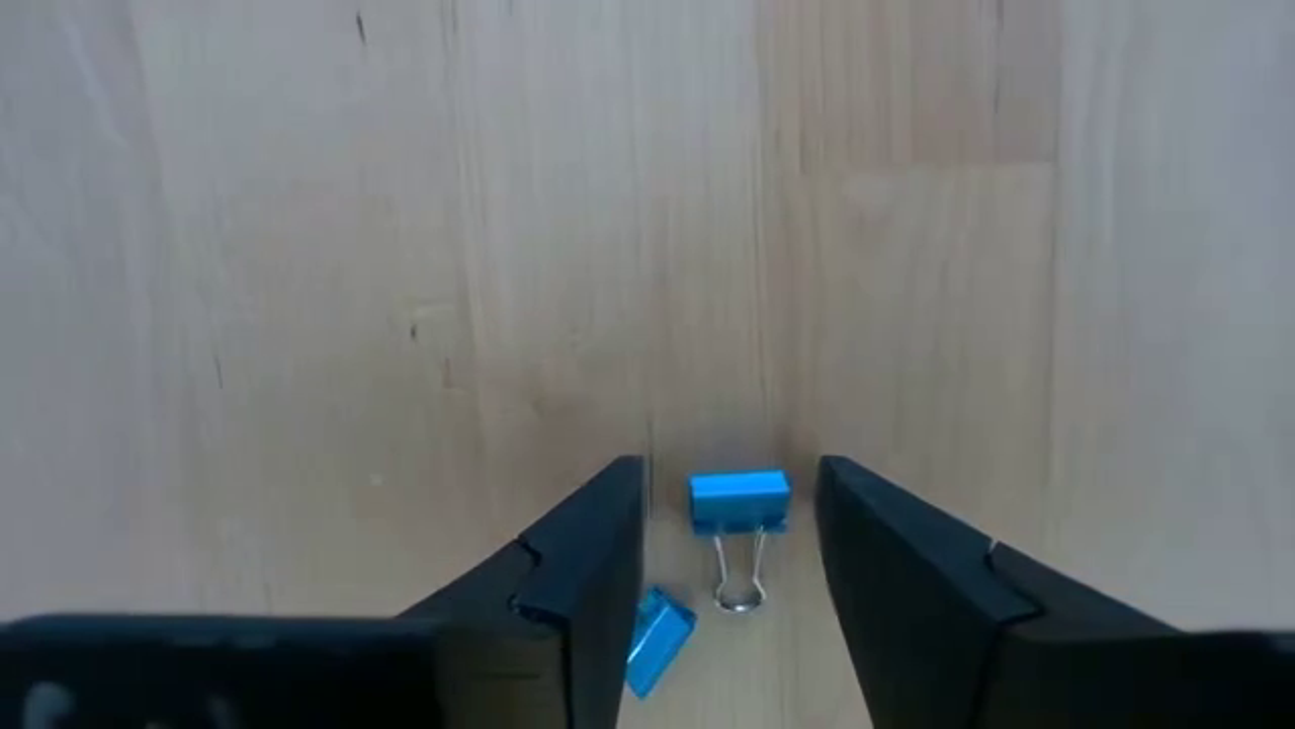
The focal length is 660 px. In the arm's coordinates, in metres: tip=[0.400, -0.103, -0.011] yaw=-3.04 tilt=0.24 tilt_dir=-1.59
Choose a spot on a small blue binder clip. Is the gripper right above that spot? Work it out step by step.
Small blue binder clip: at (739, 503)
Spot straight below the gripper: (713, 485)
Error right in the image: about 0.004 m
Error up in the image: about -0.001 m
Image right, in the arm's axes = (cos(yaw), sin(yaw)) = (cos(-3.04), sin(-3.04)) = (-0.995, -0.101)
Image up, in the arm's axes = (-sin(yaw), cos(yaw)) = (0.101, -0.995)
Move = error right * image right + error up * image up = 0.004 * (-0.995, -0.101) + (-0.001) * (0.101, -0.995) = (-0.004, 0.001) m
New position = tip + move = (0.400, -0.103) + (-0.004, 0.001) = (0.396, -0.102) m
Length of the move = sqrt((-0.004)^2 + 0.001^2) = 0.004 m
Lined up (within 0.02 m)? 0.004 < 0.02, so yes
